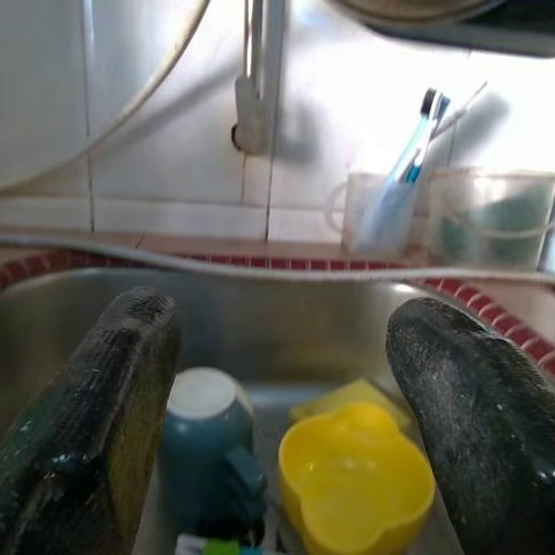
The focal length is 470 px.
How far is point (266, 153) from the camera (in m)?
0.495
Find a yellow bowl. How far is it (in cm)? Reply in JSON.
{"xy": [357, 486], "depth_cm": 35.4}
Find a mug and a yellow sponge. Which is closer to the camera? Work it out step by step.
Mug: pixel (214, 480), depth ≈ 33.5 cm
Yellow sponge: pixel (360, 390), depth ≈ 46.8 cm
Comparison: 33.5 < 46.8
Answer: mug
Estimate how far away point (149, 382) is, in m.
0.078
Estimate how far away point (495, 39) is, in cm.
45.1
